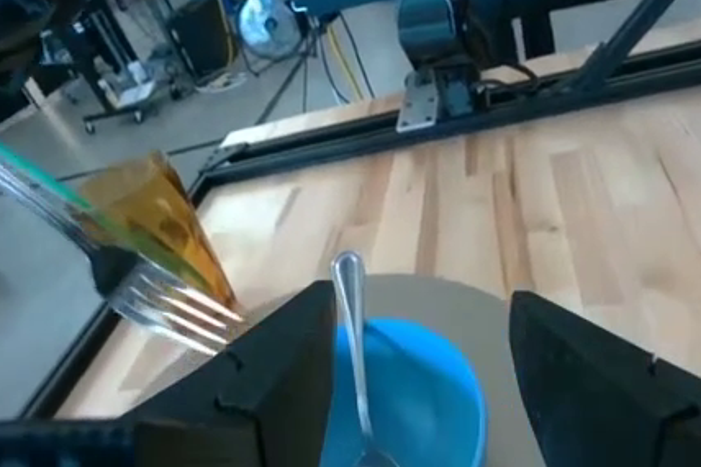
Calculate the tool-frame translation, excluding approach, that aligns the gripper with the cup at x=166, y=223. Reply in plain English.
Move 18.9 cm to the left and 10.1 cm down.
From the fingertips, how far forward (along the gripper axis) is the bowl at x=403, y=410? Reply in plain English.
Roughly 17.8 cm.
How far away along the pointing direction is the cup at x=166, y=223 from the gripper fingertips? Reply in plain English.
It's 32.4 cm.
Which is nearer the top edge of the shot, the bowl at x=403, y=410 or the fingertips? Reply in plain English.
The fingertips are nearer the top of the shot than the bowl at x=403, y=410.
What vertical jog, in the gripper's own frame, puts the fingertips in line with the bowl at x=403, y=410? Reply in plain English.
A correction of 17.3 cm down.
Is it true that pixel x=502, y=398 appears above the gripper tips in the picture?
No.
